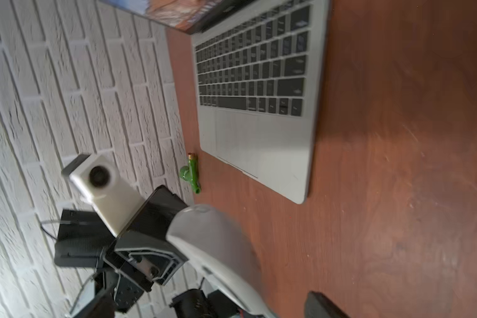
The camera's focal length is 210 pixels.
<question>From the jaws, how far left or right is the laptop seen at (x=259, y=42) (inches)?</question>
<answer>right: 2.1 in</answer>
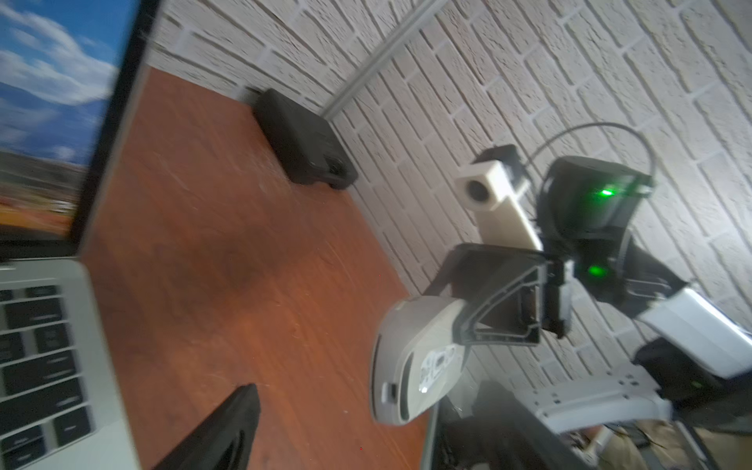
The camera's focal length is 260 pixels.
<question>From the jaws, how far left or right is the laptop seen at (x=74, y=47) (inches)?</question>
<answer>left: 6.3 in</answer>
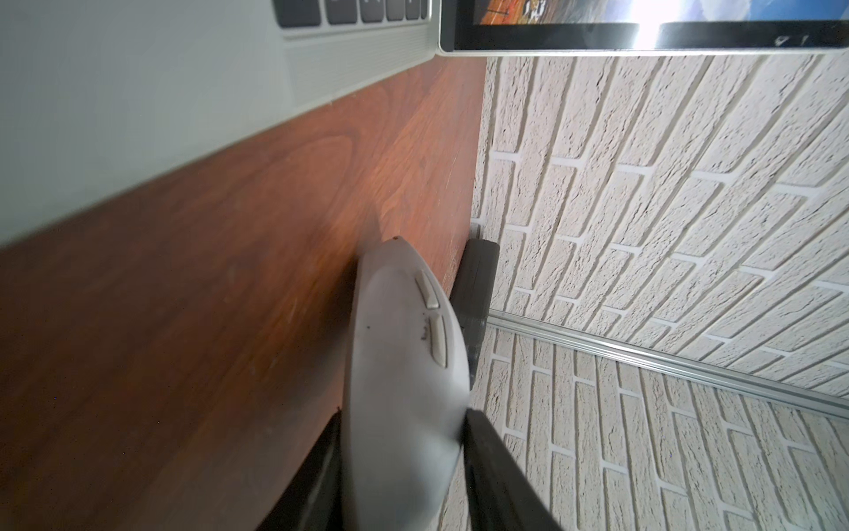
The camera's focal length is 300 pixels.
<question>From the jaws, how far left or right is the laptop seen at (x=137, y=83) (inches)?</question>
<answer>left: 1.7 in</answer>
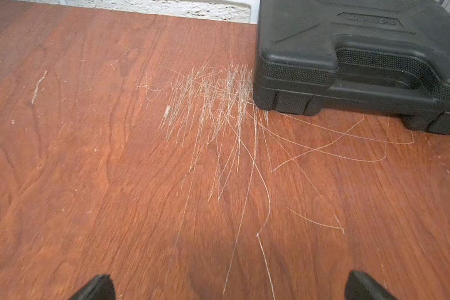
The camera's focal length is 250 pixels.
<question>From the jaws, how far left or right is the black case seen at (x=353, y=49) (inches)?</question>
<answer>right: 4.8 in</answer>
